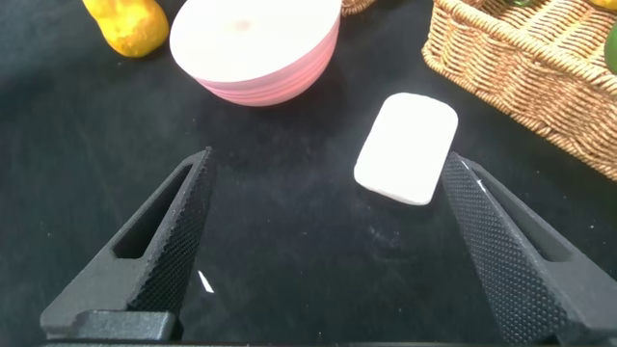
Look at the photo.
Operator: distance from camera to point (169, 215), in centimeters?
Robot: roughly 9.1 cm
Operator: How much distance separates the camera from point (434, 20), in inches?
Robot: roughly 10.0 in
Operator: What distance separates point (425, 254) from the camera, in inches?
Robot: roughly 8.7 in
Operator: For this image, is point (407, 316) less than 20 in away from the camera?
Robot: yep
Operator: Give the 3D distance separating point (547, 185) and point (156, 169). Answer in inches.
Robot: roughly 12.9 in
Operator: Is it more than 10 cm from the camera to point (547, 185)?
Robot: yep
